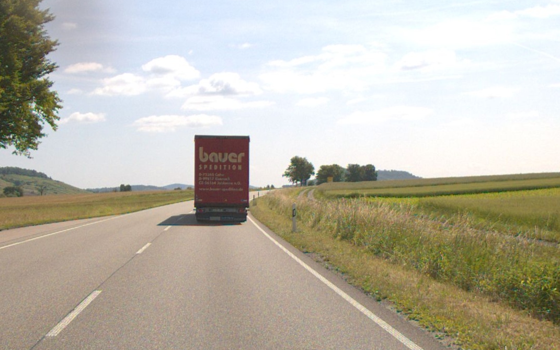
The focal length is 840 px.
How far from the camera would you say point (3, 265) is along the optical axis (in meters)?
17.1

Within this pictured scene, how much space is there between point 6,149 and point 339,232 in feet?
63.8

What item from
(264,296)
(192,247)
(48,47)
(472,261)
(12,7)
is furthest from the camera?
(48,47)

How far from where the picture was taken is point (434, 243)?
18837 mm

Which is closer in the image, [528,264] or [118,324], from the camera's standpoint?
[118,324]

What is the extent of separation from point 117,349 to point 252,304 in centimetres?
373

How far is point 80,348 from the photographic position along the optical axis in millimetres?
8113

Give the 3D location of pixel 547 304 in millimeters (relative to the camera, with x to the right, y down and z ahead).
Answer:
(3594, 1659, 11620)

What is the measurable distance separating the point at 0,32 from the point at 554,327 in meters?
25.4

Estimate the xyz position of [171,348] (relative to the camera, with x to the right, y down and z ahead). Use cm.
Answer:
(-106, 162, 823)

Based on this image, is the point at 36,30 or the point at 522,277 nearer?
the point at 522,277

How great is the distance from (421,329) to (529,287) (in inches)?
128

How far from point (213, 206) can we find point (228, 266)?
80.7 ft

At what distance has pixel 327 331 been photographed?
31.0 feet

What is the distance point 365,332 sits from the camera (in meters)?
9.47

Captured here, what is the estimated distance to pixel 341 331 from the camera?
942 cm

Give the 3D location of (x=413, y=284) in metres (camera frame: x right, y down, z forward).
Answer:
(2.23, 1.76, 14.27)

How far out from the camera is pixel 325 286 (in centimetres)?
1395

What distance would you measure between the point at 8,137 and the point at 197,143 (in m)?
9.73

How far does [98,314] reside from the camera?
10.4 meters

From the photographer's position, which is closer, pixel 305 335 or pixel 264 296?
pixel 305 335

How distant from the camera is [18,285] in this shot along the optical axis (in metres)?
13.6

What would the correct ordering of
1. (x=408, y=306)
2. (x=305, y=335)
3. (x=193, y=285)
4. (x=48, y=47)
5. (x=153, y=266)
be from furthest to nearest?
(x=48, y=47), (x=153, y=266), (x=193, y=285), (x=408, y=306), (x=305, y=335)
